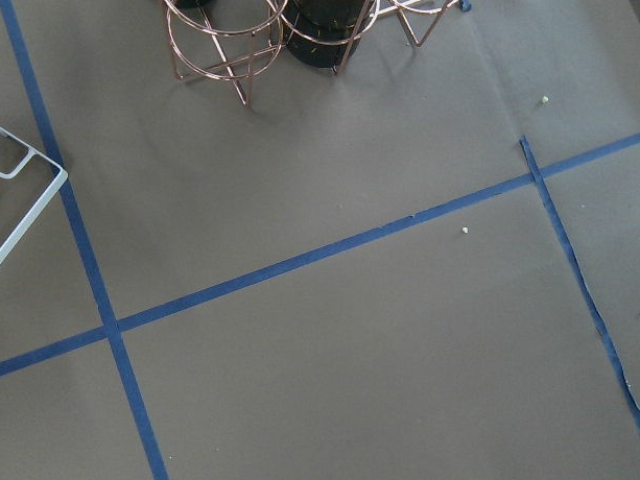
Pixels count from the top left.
What's the range from the camera to the spot at (30, 298)? Report lengths in centimetres. A rough figure will do. Leave out the unit.
37
How far from the camera would you say the spot at (350, 253) is? Report lengths in centimetres. A rough figure will do. Leave out the unit.
42
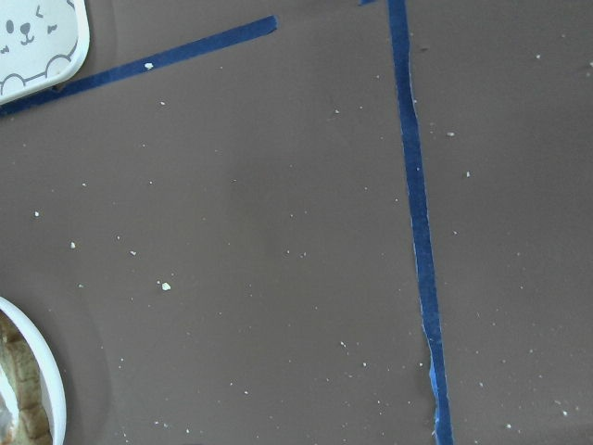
What's the range from the camera to the spot at (146, 220)? Report lengths in centimetres. A rough figure will do. Leave out the unit.
32
How far from the camera would you say the spot at (535, 412) is? Report lengths in centimetres. A rough figure will do. Leave out the unit.
23
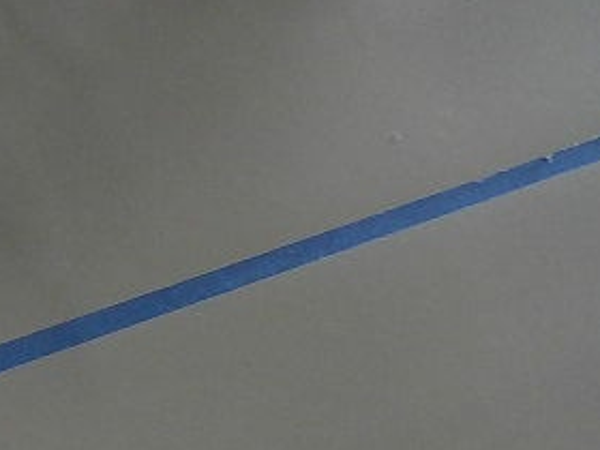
What's the range from the camera to the spot at (380, 208)? Report lengths in centimetres. A rough figure will do. Leave out the unit.
41
How far from the camera would you say the spot at (483, 307) is? Report lengths in centimetres. A rough figure will do. Leave out the unit.
41
